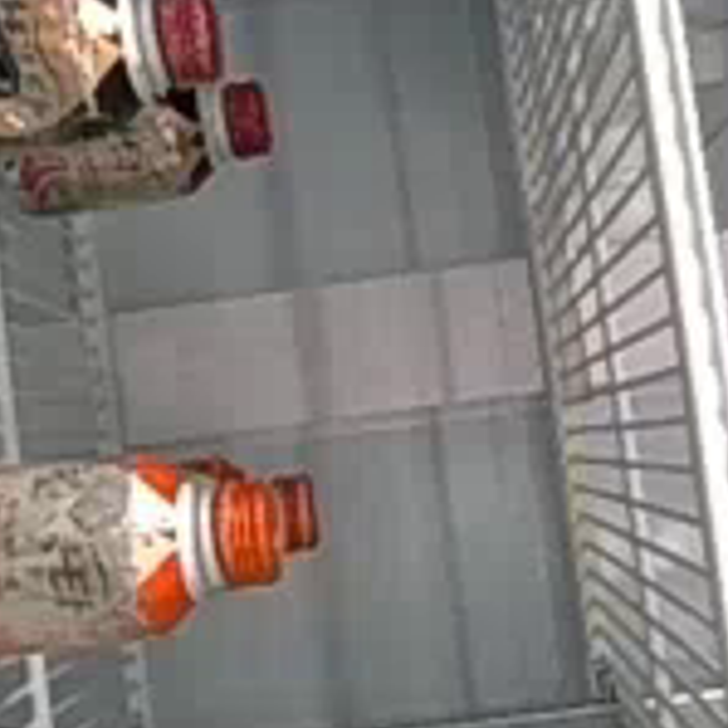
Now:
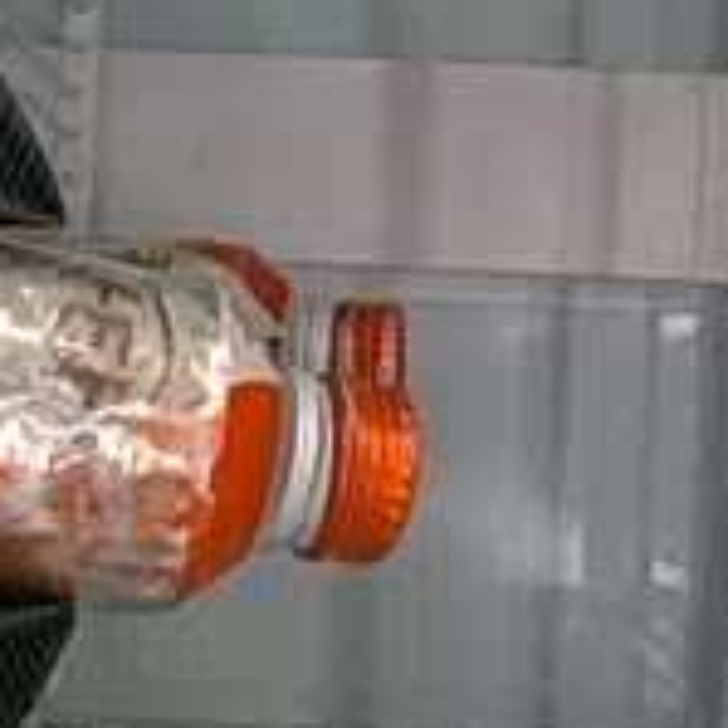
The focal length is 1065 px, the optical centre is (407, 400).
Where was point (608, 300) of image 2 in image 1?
[461, 418]
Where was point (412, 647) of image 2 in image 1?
[375, 664]
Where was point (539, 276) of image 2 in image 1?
[412, 410]
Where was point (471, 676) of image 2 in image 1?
[416, 676]
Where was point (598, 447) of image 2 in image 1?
[471, 512]
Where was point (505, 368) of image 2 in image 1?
[402, 473]
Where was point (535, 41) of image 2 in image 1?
[384, 256]
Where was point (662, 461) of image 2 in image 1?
[514, 514]
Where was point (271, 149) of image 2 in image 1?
[225, 362]
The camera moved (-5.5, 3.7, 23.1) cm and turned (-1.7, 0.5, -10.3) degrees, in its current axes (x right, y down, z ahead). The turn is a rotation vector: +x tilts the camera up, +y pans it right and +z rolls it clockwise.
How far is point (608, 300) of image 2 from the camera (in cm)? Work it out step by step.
Match in image 1: (461, 418)
Lens distortion: small
With the camera's turn undone = (461, 418) rotated by (1.7, -0.5, 10.3) degrees = (450, 395)
Parallax in x = 450 - 608 = -158 px
Pixels from centre = 450 - 407 = 43 px
Depth = (focal length * move right - pixels from centre * move ahead) / parallax = (1065 * (-5.5) - 43 * 23.1) / (-158) = (-5857.5 - 993.3) / (-158) = -6850.8 / (-158) = 43.4 cm
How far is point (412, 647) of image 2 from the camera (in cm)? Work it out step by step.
Match in image 1: (375, 664)
Lens distortion: small
With the camera's turn undone = (375, 664) rotated by (1.7, -0.5, 10.3) degrees = (322, 620)
Parallax in x = 322 - 412 = -90 px
Pixels from centre = 322 - 407 = -85 px
Depth = (focal length * move right - pixels from centre * move ahead) / parallax = (1065 * (-5.5) - (-85) * 23.1) / (-90) = (-5857.5 - (-1963.5)) / (-90) = -3894 / (-90) = 43.3 cm
